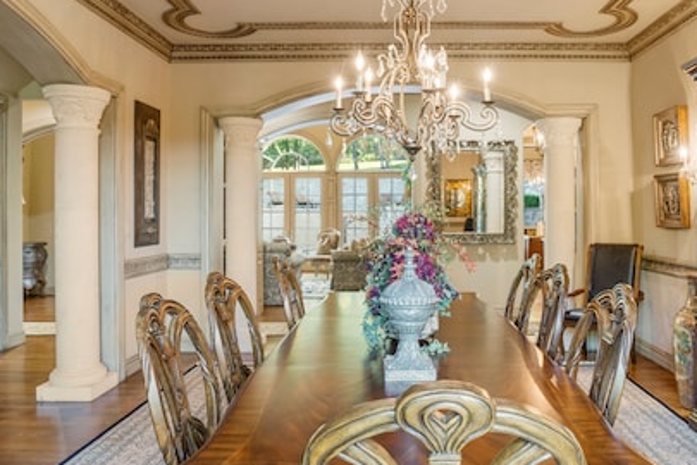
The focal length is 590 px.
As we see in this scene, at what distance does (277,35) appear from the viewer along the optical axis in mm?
5295

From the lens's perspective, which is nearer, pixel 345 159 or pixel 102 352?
pixel 102 352

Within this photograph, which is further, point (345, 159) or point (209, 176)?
point (345, 159)

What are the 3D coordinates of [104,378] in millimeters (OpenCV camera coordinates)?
(-1729, 1034, 4490)

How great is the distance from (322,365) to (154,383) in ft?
2.34

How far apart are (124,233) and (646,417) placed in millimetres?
3961

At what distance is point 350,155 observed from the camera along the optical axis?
13.8 m

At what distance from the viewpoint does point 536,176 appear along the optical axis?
11.8 meters

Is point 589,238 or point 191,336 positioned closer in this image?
point 191,336

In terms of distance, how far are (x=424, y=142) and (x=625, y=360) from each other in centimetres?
169

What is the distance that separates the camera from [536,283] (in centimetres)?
278

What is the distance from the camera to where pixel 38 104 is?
27.1 ft

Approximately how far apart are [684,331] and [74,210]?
417 centimetres

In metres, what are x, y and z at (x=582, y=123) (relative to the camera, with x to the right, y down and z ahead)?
(2.21, -1.03, 5.39)

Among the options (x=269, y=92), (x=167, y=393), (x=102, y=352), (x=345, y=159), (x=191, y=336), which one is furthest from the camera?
(x=345, y=159)

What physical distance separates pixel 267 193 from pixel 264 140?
264 centimetres

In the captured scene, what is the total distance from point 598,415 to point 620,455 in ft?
0.90

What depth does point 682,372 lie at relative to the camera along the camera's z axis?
12.1 feet

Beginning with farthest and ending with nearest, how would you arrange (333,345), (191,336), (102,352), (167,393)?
(102,352) → (333,345) → (191,336) → (167,393)

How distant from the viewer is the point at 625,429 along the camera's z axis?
11.0ft

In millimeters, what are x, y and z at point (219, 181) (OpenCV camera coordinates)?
(-1203, -486, 5751)

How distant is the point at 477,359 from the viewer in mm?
2169

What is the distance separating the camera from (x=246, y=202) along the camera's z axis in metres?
5.72
